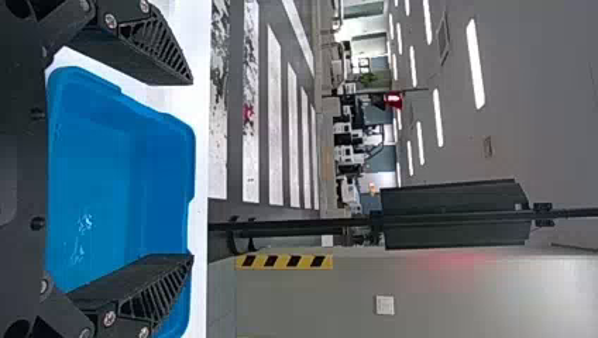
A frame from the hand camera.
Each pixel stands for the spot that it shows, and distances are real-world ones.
> Next, the distance between the spot at pixel (377, 293) and the spot at pixel (299, 199).
Approximately 282 centimetres.
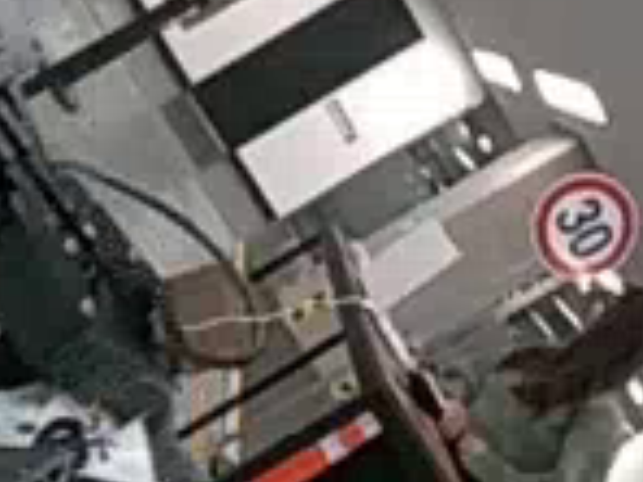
> Next, the distance between the spot at pixel (462, 123) and the spot at pixel (284, 80).
Approximately 149 centimetres.
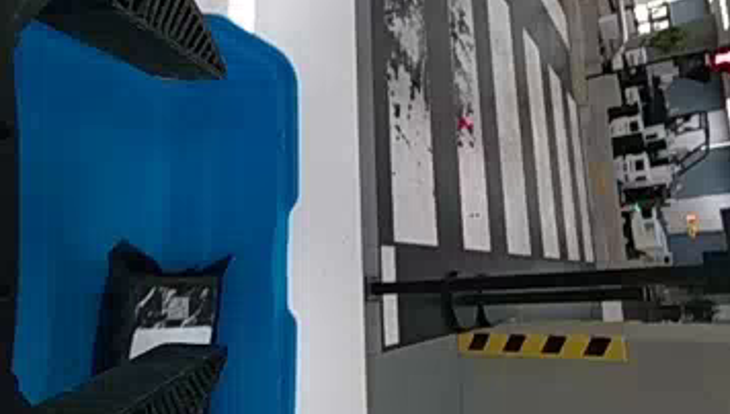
> Next, the distance between the spot at pixel (470, 357) and the spot at pixel (585, 337).
Approximately 58 centimetres.
